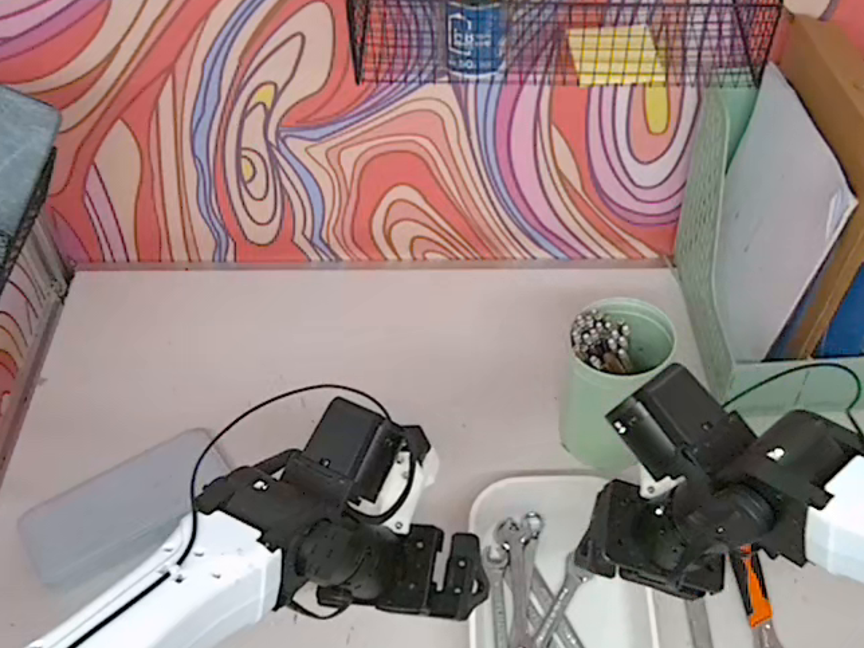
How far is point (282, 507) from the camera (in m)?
0.606
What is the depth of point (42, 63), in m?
1.035
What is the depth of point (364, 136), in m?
1.126
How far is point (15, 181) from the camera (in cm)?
83.1
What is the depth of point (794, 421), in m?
0.603
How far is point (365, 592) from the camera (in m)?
0.727
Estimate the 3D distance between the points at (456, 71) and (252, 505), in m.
0.443
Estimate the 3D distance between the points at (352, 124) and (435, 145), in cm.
9.8
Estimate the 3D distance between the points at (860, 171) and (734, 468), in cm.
43.0
